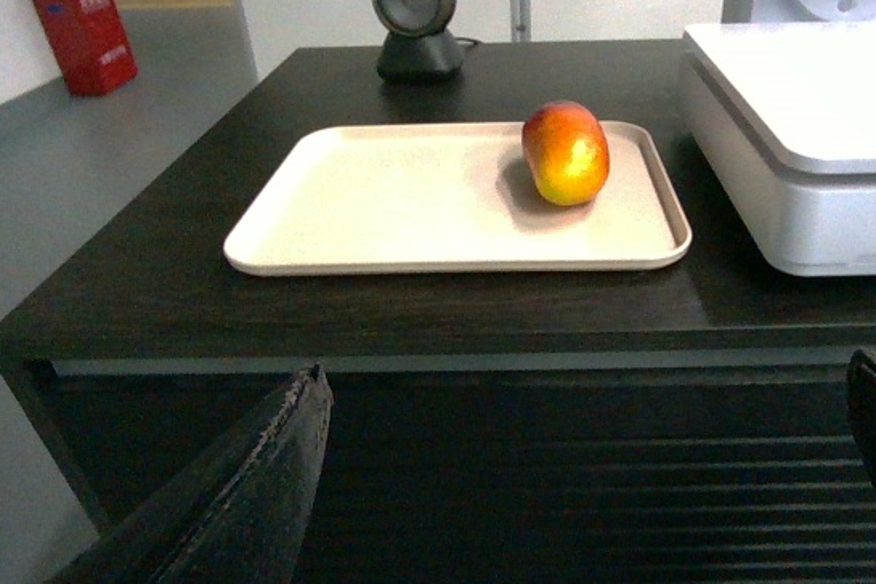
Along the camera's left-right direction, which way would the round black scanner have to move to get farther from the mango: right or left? Left
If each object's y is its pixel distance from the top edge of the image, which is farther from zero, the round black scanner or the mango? The mango
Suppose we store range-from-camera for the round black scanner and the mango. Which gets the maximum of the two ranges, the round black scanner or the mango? The round black scanner
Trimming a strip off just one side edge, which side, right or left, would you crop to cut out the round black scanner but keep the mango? Left
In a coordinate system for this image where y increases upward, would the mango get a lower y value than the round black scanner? Yes
